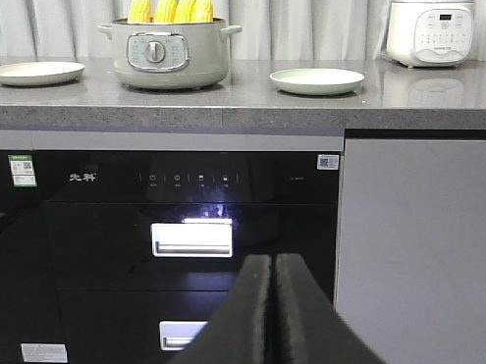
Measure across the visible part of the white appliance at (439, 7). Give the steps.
True size ≈ 20.6 cm
Opposite edges: (391, 7), (474, 8)
Size in pixels = √((474 - 391)² + (8 - 7)²) = 83 px
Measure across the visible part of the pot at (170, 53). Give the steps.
True size ≈ 23.4 cm
Opposite edges: (113, 53), (228, 53)
Size in pixels = 228 - 113 = 115 px
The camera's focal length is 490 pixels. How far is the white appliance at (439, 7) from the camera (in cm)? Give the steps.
Depth = focal length · true size / size in pixels = 490 · 20.6 / 83 = 121.6 cm
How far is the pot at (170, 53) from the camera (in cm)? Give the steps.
Depth = focal length · true size / size in pixels = 490 · 23.4 / 115 = 99.7 cm
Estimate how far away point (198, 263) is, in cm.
102.6
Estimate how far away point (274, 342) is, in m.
0.107
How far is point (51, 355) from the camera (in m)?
1.121
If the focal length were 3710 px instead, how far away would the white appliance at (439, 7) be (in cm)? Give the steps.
Depth = focal length · true size / size in pixels = 3710 · 20.6 / 83 = 920.8 cm
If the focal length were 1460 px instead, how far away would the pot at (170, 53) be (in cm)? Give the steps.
Depth = focal length · true size / size in pixels = 1460 · 23.4 / 115 = 297.1 cm
